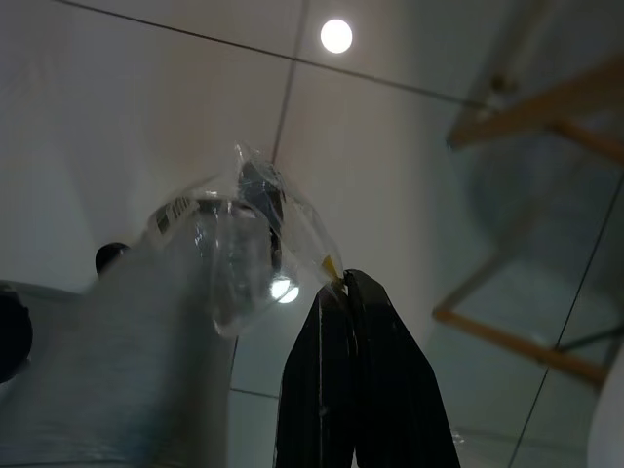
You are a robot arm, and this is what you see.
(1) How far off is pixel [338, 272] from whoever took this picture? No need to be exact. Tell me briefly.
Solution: From the lens, pixel [338, 272] is about 11 centimetres away.
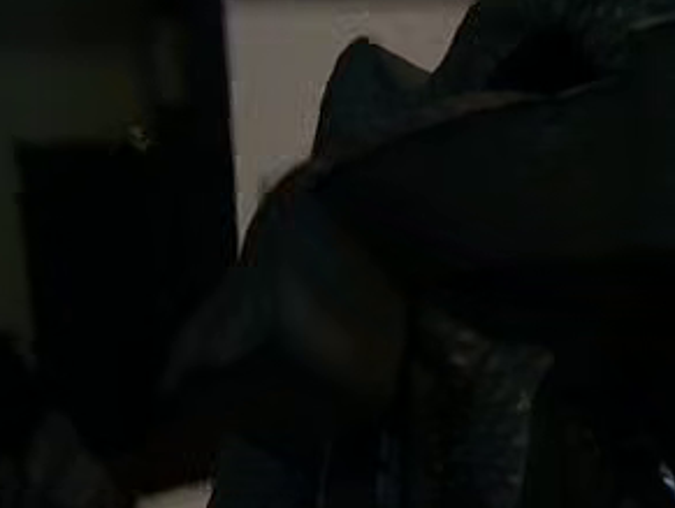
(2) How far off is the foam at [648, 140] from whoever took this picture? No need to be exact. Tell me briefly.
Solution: From the lens, the foam at [648, 140] is about 8 centimetres away.
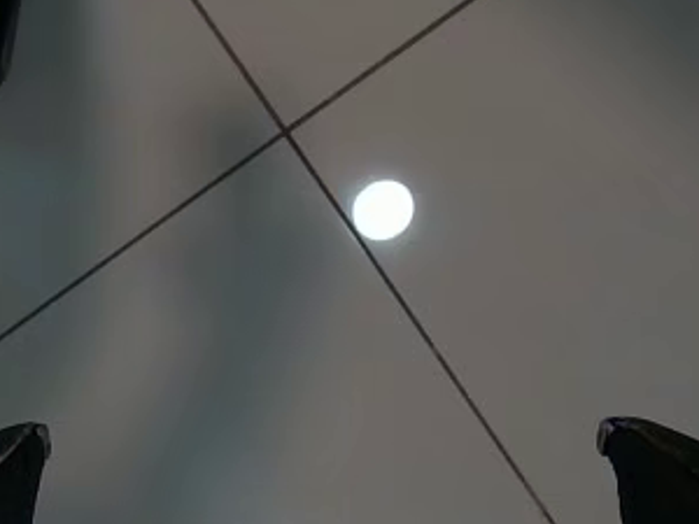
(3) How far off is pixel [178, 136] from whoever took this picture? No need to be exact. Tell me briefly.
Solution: From the lens, pixel [178, 136] is about 59 centimetres away.
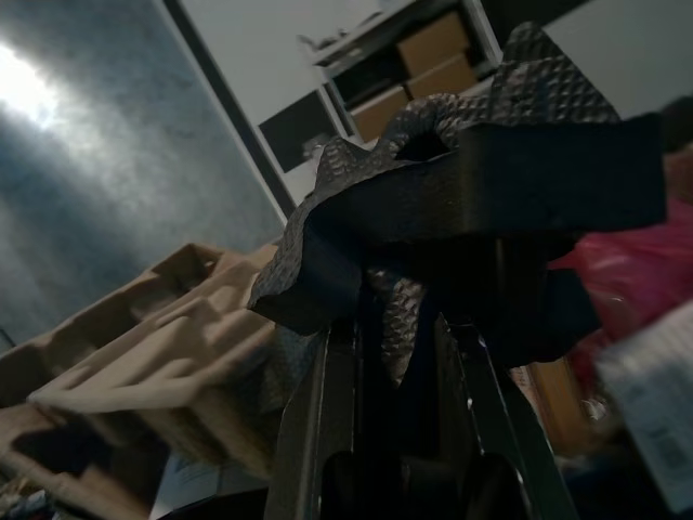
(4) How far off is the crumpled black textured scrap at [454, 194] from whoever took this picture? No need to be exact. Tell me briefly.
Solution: From the lens, the crumpled black textured scrap at [454, 194] is about 8 centimetres away.
